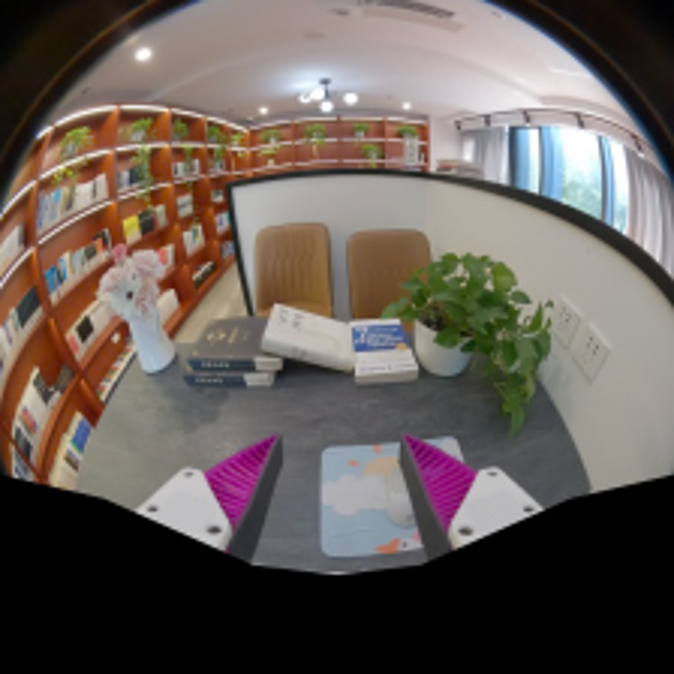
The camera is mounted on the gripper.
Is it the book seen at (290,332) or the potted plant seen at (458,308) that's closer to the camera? The potted plant.
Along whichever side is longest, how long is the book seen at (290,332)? About 0.193 m.
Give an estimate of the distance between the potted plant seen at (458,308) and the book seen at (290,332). About 0.361 m.
